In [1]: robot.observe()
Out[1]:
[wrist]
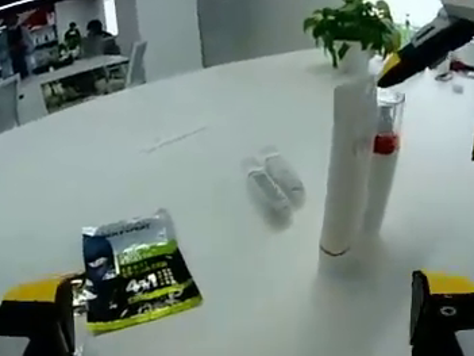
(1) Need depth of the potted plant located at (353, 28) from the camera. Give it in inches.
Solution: roughly 34.2 in
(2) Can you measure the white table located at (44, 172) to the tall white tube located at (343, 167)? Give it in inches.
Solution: roughly 22.2 in
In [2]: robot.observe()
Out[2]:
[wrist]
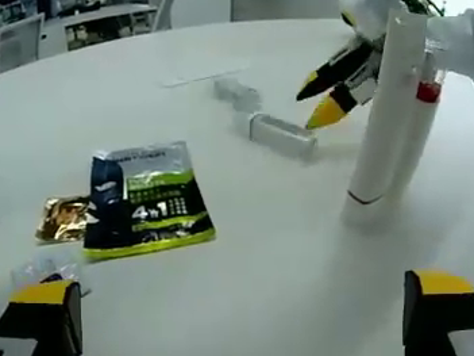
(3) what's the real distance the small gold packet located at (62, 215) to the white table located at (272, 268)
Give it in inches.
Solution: roughly 8.2 in
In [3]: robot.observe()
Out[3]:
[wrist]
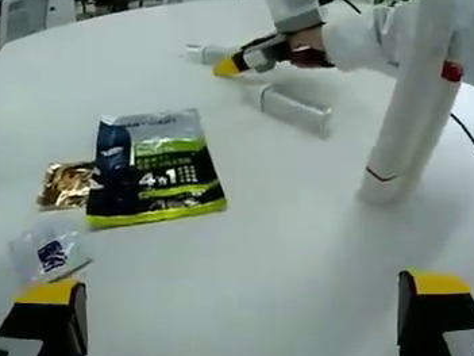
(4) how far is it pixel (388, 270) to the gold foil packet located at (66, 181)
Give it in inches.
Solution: roughly 11.4 in
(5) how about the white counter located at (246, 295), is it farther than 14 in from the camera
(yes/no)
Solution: no
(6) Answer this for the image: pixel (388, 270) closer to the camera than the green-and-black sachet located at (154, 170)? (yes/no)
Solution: yes
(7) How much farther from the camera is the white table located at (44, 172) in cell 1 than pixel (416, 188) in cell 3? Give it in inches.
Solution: 9.6 in
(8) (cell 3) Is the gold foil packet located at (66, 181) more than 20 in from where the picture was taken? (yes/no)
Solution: no
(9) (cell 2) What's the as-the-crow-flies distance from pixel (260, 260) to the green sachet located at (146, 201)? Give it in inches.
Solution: roughly 4.9 in
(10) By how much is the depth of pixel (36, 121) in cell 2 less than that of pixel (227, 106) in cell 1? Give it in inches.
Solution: 12.9 in
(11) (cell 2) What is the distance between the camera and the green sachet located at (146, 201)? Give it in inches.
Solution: roughly 10.8 in
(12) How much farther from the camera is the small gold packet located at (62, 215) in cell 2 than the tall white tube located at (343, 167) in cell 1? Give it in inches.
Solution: 2.0 in
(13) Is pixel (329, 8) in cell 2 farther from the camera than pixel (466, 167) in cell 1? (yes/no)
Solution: yes
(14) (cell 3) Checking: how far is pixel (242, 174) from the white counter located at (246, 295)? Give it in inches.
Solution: roughly 4.7 in
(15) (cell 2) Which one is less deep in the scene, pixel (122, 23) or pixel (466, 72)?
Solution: pixel (466, 72)
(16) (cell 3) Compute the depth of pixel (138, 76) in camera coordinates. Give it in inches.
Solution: roughly 16.4 in
